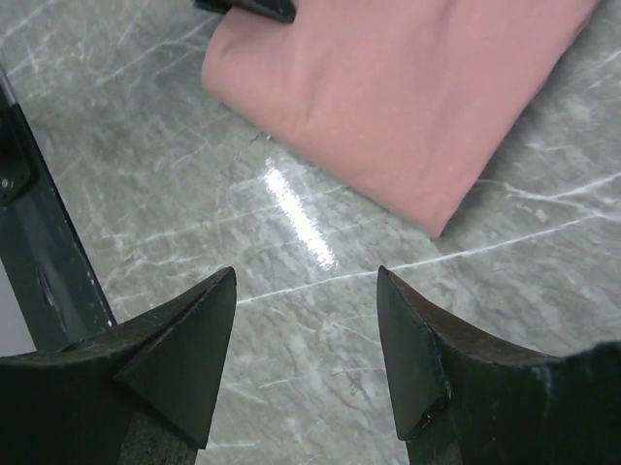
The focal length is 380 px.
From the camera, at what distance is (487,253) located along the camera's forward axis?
0.907 feet

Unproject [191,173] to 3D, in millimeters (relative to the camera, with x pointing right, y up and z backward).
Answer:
(-126, 57, -380)

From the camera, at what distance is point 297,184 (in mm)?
336

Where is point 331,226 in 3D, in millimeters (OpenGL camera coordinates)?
(11, 4, -322)

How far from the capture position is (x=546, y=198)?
26.4cm

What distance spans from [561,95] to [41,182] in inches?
21.64

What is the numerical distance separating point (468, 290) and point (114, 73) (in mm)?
436

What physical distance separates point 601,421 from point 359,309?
278 mm

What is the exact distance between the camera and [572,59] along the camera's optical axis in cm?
26.3

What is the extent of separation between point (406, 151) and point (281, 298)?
0.162 meters

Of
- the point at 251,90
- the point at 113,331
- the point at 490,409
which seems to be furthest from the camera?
the point at 251,90

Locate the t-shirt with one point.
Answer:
(408, 97)

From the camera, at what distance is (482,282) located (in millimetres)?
276

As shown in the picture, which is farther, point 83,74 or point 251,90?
point 83,74

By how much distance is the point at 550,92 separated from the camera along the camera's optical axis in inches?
10.50

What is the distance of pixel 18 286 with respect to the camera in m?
0.463

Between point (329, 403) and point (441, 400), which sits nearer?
point (441, 400)

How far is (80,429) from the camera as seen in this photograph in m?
0.058
